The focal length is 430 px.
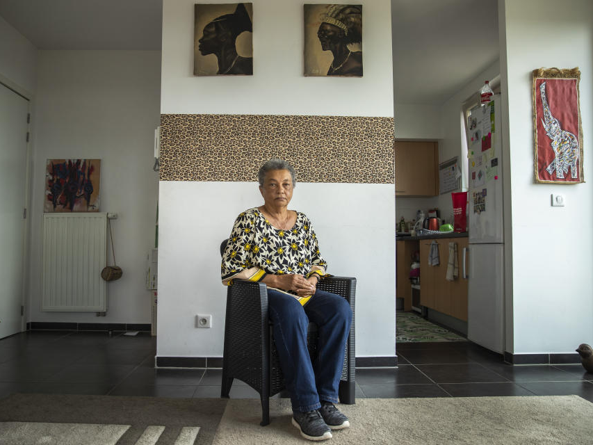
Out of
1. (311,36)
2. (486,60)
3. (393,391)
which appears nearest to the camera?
(393,391)

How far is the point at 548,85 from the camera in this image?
10.2 ft

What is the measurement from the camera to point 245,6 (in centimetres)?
302

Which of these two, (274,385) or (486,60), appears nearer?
(274,385)

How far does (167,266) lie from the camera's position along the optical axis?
292 centimetres

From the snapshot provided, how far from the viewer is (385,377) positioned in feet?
8.87

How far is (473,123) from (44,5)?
377cm

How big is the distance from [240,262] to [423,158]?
492 cm

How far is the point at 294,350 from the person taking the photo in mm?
1858

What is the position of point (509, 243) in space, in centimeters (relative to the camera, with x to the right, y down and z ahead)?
(152, 15, 309)

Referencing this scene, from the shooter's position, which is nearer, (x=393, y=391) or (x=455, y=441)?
(x=455, y=441)

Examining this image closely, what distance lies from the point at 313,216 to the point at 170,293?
1108mm

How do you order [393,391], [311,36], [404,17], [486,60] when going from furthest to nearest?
[486,60], [404,17], [311,36], [393,391]

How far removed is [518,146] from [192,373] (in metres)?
2.74

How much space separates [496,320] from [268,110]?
7.56 ft

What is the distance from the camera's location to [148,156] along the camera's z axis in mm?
4310

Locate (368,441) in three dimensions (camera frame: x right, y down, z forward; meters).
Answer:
(0.29, 0.88, 1.72)

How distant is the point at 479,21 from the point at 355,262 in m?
2.65

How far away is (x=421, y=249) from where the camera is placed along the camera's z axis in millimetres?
5196

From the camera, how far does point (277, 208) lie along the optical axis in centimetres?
228

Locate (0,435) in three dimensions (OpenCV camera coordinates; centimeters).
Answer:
(-121, 87, 173)

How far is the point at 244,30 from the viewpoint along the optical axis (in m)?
3.01
